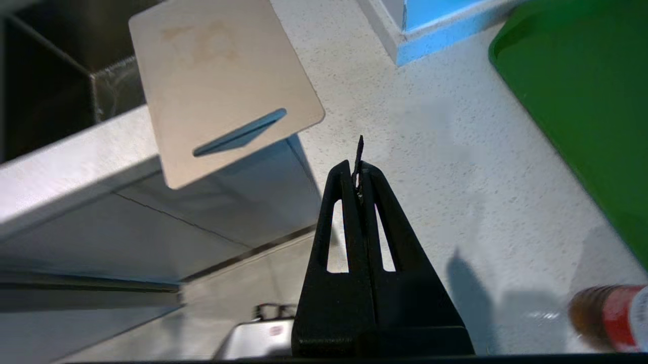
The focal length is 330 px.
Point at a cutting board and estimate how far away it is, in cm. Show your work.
Pixel: (233, 99)
Opposite edges: (148, 106), (288, 39)
Size in the image = √((288 − 148)² + (106 − 39)²) = 155 px
True size ≈ 24.8 cm
Distance from the camera = focal length × true size ÷ size in the image = 330 × 24.8 ÷ 155 = 52.8 cm
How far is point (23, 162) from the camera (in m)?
0.52
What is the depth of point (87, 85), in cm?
89.7
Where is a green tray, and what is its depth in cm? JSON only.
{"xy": [568, 52], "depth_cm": 44.0}
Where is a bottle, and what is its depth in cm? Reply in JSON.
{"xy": [608, 307], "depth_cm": 27.8}
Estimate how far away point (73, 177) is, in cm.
49.5
